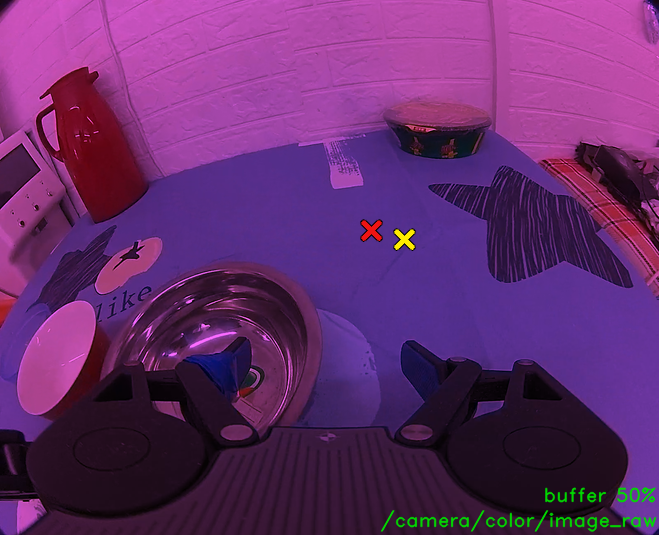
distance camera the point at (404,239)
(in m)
0.269 meters
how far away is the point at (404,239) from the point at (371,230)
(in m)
0.035 meters
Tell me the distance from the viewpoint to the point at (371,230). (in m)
0.288 meters
